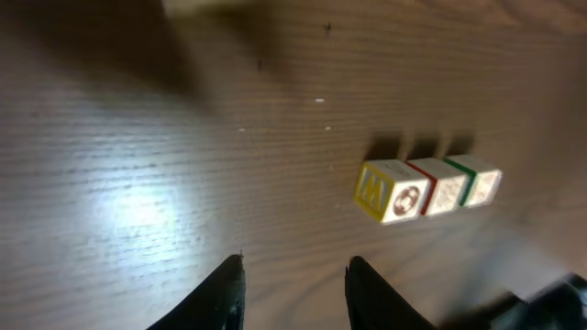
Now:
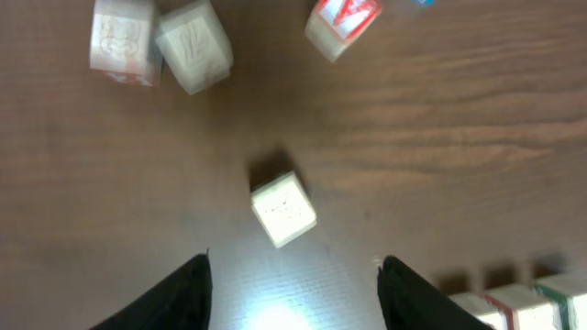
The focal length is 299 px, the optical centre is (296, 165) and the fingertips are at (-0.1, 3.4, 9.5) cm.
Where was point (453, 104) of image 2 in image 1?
out of view
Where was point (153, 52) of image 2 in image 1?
out of view
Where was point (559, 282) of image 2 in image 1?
[465, 161]
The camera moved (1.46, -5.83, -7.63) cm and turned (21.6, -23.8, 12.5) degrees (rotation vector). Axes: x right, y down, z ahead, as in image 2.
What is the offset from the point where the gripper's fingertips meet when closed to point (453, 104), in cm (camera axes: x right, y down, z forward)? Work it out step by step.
Same point in image 1: out of view, so can't triangulate
Depth ≈ 22.5 cm
Right of the camera = (x − centre x) × depth / focal length = (453 − 296) × 22.5 / 299 = 11.8 cm
Down from the camera = (y − centre y) × depth / focal length = (104 − 165) × 22.5 / 299 = -4.6 cm
From the fingertips = (right, down, depth) − fingertips = (11.8, -4.6, 22.5) − (-0.1, 3.4, 9.5) = (11.9, -8.0, 13.0) cm
Between the fingers? no
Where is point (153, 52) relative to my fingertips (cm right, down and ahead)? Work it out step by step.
Same point in image 1: out of view, so can't triangulate
Depth ≈ 17.3 cm
Right of the camera = (x − centre x) × depth / focal length = (153 − 296) × 17.3 / 299 = -8.3 cm
Down from the camera = (y − centre y) × depth / focal length = (52 − 165) × 17.3 / 299 = -6.5 cm
From the fingertips = (right, down, depth) − fingertips = (-8.3, -6.5, 17.3) − (-0.1, 3.4, 9.5) = (-8.2, -9.9, 7.8) cm
Between the fingers? no
